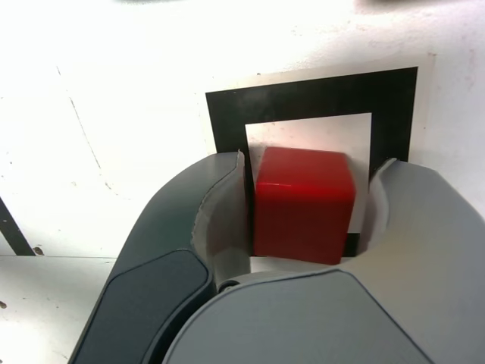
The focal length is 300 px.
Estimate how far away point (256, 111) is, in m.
0.15
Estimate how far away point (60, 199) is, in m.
0.20
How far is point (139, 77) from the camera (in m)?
0.15
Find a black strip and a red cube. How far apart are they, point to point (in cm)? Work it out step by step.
Black strip: at (14, 236), depth ≈ 23.1 cm
Red cube: at (305, 189), depth ≈ 12.0 cm
Offset across the image ≈ 20.9 cm
Depth offset = 23.1 - 12.0 = 11.1 cm
Straight-line distance = √(offset across the image² + depth offset²) = √(20.9² + 11.1²) = 23.7 cm
